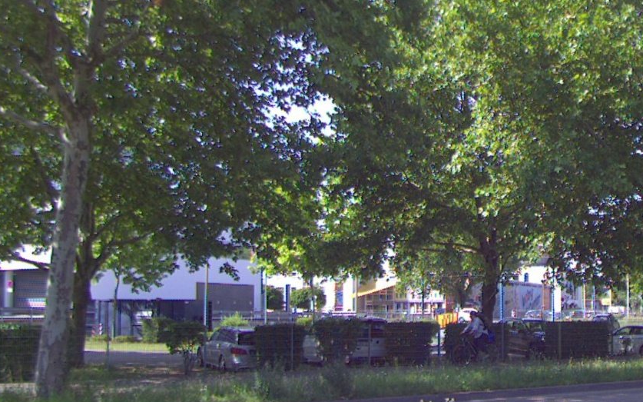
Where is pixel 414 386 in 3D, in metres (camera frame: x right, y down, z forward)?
(1.72, 3.30, 13.75)

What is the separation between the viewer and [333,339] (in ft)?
76.3

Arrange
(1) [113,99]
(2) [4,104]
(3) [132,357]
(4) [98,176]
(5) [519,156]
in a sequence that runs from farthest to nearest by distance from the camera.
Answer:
(3) [132,357] → (4) [98,176] → (5) [519,156] → (2) [4,104] → (1) [113,99]

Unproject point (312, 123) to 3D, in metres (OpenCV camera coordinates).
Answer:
(-0.13, -1.53, 16.22)

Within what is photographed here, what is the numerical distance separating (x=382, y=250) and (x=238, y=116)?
12.4 meters

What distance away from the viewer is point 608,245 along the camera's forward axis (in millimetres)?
25978

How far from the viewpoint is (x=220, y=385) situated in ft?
46.1

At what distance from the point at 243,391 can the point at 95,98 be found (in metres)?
5.39

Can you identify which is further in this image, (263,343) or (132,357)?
(132,357)

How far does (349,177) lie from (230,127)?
29.9 ft

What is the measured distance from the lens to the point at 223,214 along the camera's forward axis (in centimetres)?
2332

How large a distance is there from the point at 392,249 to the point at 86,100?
16.4 meters

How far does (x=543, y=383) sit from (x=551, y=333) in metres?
12.5

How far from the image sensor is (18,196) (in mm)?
20111

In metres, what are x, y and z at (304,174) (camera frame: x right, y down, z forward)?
(-0.47, -0.77, 24.56)

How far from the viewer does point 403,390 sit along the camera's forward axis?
13563 mm

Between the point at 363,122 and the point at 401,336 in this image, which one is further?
the point at 401,336

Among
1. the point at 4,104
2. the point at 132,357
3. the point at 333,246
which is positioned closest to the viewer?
the point at 4,104

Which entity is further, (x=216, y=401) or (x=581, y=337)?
(x=581, y=337)

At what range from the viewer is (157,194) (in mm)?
20927

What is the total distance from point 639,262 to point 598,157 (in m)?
14.6

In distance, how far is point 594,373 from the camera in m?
15.3

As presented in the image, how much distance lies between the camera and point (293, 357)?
75.0 feet
